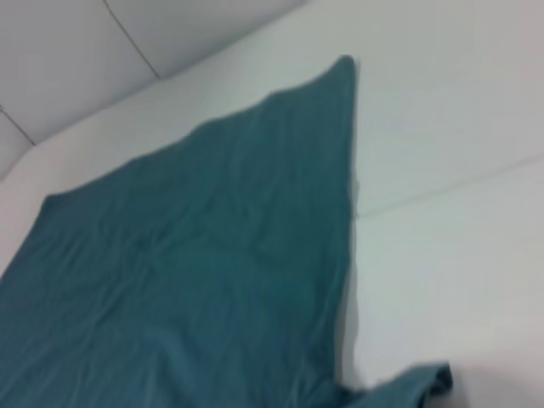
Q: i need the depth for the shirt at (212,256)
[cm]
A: 47.3 cm.
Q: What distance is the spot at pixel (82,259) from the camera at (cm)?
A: 61.2 cm.
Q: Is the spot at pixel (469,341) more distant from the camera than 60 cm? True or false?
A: False.
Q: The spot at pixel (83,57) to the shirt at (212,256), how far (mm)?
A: 743 mm.
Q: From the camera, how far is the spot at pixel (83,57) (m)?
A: 1.044 m.
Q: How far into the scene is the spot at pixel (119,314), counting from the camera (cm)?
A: 48.1 cm.
